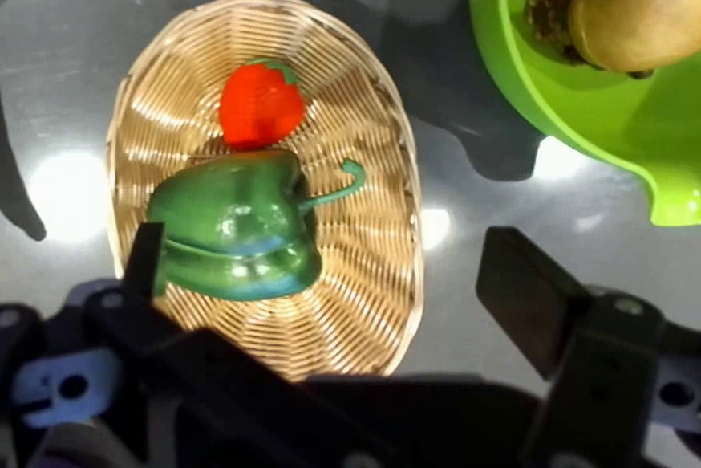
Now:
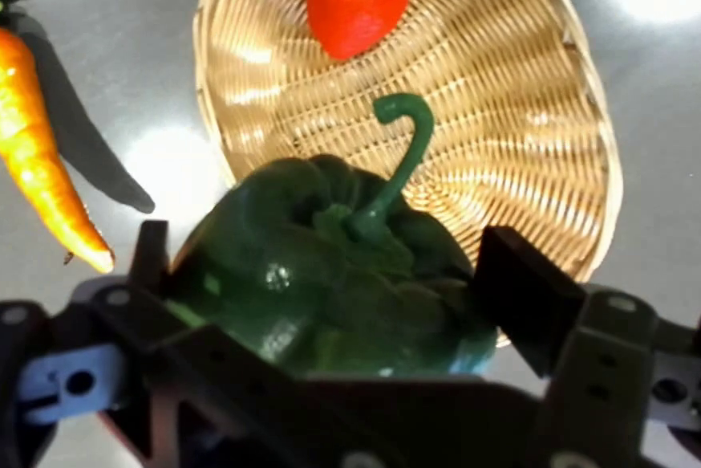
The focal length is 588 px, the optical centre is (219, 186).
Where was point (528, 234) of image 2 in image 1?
[347, 334]
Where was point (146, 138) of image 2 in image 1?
[54, 172]
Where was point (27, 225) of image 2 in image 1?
out of view
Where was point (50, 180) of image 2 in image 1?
out of view
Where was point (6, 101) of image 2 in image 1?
out of view
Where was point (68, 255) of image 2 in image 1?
out of view
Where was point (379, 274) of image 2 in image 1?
hidden
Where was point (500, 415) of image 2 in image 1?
on the gripper
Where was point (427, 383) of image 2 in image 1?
on the gripper
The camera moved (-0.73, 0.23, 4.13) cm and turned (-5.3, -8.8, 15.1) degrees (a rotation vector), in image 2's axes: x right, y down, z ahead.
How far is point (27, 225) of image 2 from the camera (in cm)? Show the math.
Same point in image 1: out of view, so can't triangulate
Depth ≈ 35.5 cm
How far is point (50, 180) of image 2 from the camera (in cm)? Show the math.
Same point in image 1: out of view, so can't triangulate
Depth ≈ 29.1 cm
